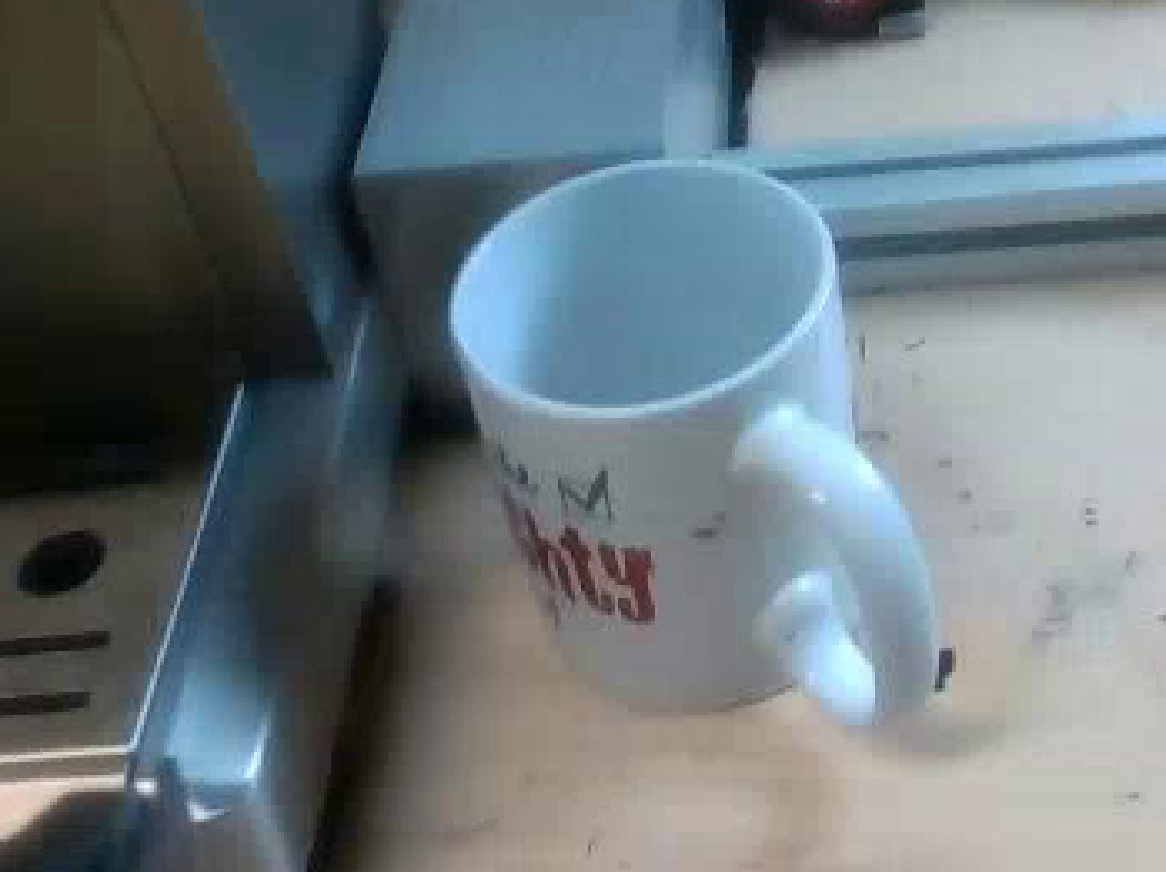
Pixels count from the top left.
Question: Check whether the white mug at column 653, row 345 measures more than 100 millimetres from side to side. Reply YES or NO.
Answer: NO

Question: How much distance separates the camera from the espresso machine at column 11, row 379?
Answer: 489 millimetres

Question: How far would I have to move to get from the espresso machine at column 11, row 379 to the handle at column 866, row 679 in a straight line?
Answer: 220 millimetres

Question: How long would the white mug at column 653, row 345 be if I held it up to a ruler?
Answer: 120 millimetres

